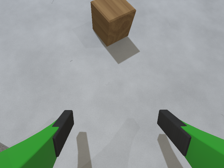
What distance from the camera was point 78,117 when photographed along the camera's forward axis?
4.19 inches

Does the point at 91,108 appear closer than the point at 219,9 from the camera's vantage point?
Yes

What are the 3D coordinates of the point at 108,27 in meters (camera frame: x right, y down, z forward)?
(-0.005, -0.064, 0.117)

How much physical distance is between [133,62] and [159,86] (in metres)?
0.05

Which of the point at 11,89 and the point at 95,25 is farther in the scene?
the point at 95,25

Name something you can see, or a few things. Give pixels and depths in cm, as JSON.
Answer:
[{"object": "cube", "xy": [112, 17], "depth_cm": 11.2}]

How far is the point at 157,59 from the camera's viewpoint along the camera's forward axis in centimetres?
14.7

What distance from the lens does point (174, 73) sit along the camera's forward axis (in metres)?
0.14

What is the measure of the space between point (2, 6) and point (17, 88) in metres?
0.15

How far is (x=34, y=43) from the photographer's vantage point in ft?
0.44

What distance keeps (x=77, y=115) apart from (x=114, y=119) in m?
0.04

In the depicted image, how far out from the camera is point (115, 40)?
5.68 inches

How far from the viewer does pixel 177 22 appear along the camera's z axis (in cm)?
17.9

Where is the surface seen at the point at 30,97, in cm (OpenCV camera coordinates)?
(-9.5, 1.6, 10.8)

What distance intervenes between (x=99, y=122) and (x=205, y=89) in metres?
0.14

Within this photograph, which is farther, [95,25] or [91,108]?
[95,25]

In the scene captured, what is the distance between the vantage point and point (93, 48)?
14.2 centimetres

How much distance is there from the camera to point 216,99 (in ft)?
0.44
